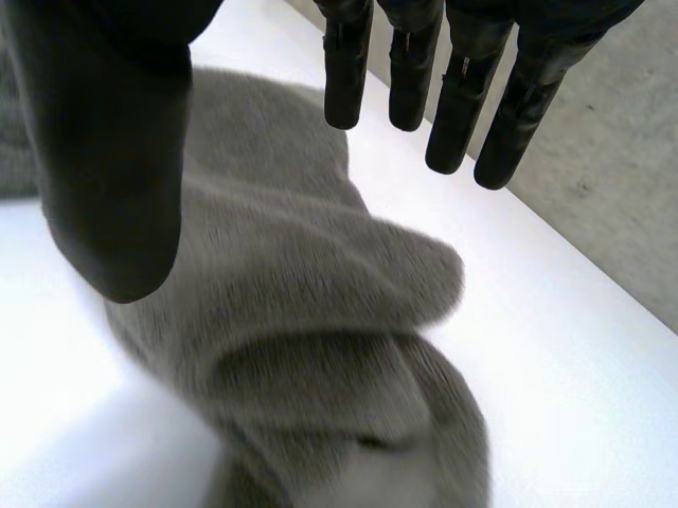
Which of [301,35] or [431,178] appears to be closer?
[431,178]

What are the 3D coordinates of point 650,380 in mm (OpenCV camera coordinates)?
(375, 154, 490)

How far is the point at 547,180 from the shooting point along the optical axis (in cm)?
66.7

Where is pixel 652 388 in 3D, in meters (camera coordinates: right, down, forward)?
(0.368, 0.161, 0.480)

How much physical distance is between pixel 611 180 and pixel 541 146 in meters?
0.11

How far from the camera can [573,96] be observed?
619mm

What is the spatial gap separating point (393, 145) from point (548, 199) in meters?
0.28

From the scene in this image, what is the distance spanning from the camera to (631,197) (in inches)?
23.66

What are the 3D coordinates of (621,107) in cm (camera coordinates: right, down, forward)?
(40.5, -20.3, 58.5)

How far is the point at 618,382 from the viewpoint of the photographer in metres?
0.46

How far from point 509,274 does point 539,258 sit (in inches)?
3.68

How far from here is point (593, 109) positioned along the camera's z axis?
23.86 inches

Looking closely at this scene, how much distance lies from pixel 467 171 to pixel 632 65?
255mm

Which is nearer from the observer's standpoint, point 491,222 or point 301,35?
point 491,222

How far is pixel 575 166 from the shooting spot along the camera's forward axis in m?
0.64

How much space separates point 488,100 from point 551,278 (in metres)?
0.33

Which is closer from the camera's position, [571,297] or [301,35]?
[571,297]

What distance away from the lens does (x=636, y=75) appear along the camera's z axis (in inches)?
22.31

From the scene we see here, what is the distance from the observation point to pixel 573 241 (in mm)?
660

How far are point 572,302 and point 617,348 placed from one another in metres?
0.07

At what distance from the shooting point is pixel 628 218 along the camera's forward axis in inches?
23.99
